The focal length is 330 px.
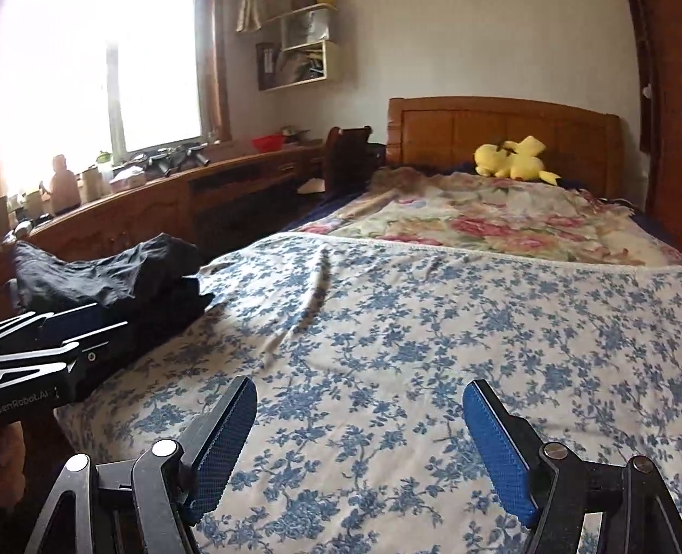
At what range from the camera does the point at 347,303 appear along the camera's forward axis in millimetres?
650

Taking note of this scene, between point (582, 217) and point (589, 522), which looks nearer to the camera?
point (589, 522)

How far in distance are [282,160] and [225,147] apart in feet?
1.370

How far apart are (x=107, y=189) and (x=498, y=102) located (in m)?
2.083

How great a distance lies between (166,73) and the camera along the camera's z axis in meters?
1.493

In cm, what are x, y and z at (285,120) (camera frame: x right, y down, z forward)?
(-44.1, -121.0, 234.2)

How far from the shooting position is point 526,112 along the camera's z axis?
60.39 inches

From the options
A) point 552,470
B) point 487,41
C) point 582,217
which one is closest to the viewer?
point 552,470

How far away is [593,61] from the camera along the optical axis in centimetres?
121.2

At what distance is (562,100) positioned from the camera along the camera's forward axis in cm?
143.5

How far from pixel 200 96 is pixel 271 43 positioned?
0.661m

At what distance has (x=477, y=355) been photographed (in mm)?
468

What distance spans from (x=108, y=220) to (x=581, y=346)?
54.72 inches

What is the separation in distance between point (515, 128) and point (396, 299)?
1577 mm

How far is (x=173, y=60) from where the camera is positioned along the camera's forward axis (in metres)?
1.497

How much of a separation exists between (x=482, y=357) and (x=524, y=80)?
1.891 m

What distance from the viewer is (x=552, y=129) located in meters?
1.480

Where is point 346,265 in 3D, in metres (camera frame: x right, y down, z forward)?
(0.014, -0.028, 0.813)

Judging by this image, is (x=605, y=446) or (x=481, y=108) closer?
(x=605, y=446)

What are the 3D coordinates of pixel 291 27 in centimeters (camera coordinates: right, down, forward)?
(-36.7, -173.3, 180.2)

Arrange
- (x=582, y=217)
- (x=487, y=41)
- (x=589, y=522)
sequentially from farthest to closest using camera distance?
(x=487, y=41) > (x=582, y=217) > (x=589, y=522)

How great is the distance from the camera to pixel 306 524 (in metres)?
0.240

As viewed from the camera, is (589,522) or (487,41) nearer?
(589,522)
